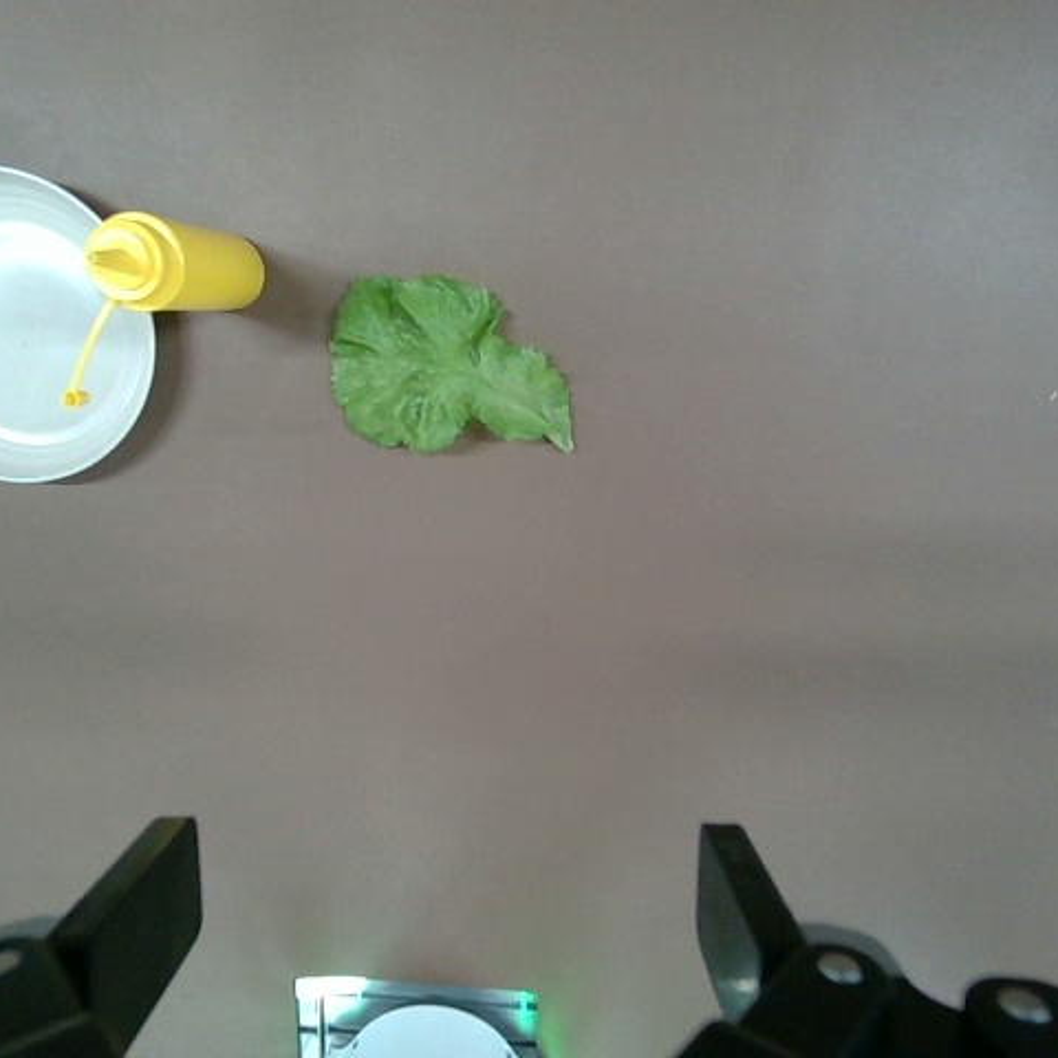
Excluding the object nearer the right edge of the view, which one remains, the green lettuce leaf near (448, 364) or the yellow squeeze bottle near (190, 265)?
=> The yellow squeeze bottle.
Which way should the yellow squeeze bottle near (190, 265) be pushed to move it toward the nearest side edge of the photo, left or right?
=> Left.
